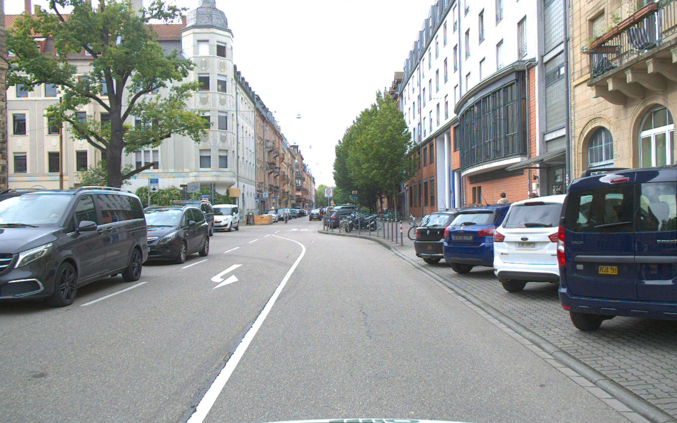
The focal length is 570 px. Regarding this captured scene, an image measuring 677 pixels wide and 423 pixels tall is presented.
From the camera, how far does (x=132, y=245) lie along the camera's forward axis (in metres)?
11.8

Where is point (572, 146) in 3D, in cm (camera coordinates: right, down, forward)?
(864, -223, 2155)

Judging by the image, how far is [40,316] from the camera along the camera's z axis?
26.4 feet

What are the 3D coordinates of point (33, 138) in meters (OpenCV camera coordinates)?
(-30.87, -6.59, 56.59)

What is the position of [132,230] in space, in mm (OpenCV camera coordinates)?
(-4501, 460, 12120)

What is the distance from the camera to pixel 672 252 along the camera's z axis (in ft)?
18.2

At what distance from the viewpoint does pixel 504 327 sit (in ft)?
23.9

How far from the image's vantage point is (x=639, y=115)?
16.1 meters

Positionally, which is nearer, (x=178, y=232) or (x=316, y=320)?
(x=316, y=320)

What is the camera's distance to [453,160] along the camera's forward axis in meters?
42.4

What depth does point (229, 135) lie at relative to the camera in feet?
188

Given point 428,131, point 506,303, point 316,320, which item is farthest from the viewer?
point 428,131

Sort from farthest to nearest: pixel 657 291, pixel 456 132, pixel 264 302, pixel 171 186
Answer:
pixel 171 186
pixel 456 132
pixel 264 302
pixel 657 291

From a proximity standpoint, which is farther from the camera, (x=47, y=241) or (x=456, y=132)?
(x=456, y=132)

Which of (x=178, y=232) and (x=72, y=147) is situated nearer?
(x=178, y=232)

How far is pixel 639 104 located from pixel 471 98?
1652cm

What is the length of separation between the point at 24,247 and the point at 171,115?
3479 cm

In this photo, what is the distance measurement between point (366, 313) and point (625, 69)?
1082 cm

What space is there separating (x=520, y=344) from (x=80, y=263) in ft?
23.8

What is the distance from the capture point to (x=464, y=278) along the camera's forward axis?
11.7 metres

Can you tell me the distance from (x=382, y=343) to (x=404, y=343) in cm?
26

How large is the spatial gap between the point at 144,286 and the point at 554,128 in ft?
61.3

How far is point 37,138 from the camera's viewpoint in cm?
5662
